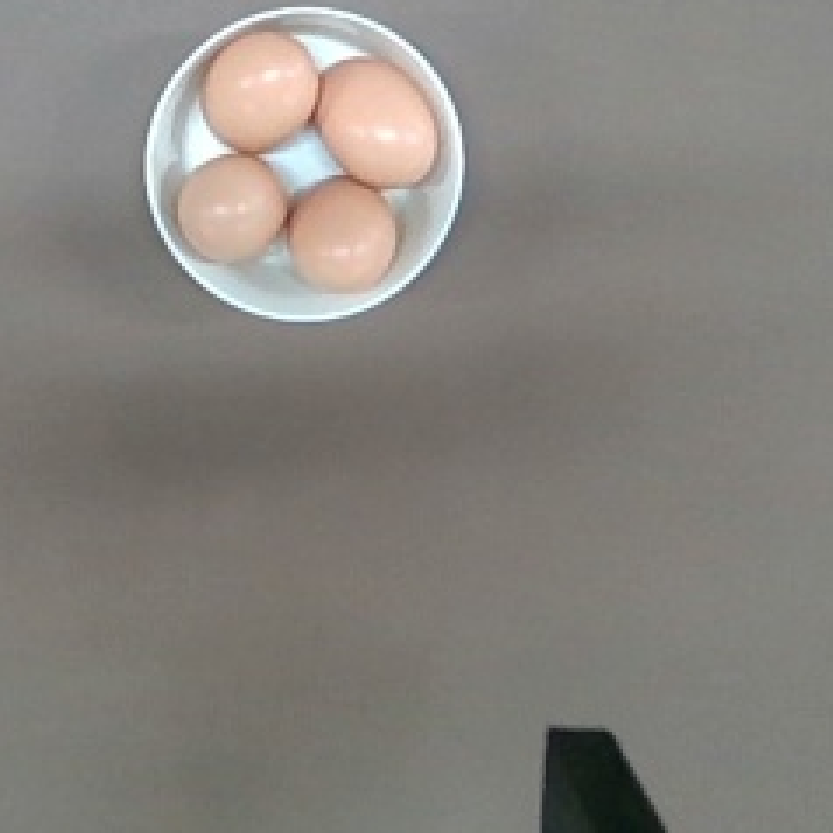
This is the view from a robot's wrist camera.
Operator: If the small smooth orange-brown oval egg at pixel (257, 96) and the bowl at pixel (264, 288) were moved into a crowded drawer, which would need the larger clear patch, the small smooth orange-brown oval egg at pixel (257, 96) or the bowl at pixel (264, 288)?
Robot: the bowl
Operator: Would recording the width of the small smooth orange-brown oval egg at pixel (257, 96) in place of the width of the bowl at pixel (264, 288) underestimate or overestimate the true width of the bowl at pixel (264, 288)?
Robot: underestimate
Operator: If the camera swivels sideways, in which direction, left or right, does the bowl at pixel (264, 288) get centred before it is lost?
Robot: left
